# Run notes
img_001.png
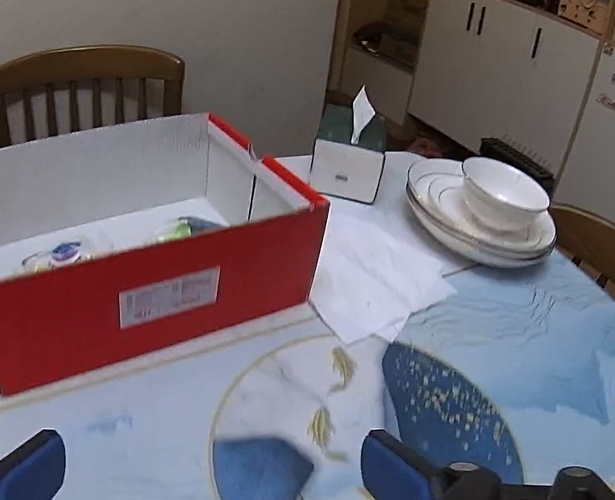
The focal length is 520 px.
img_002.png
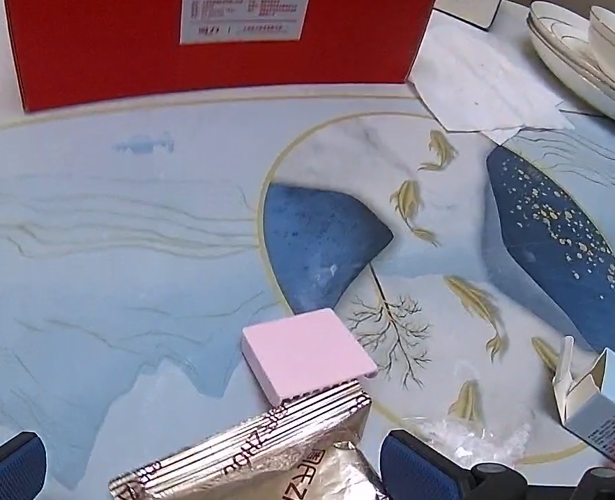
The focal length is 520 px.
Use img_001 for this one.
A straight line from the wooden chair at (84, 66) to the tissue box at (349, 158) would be seventy-five centimetres long.
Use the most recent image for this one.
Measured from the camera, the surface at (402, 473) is twelve centimetres away.
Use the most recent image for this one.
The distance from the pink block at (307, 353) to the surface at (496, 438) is ten centimetres.
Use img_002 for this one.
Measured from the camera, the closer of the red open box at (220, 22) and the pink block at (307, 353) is the pink block.
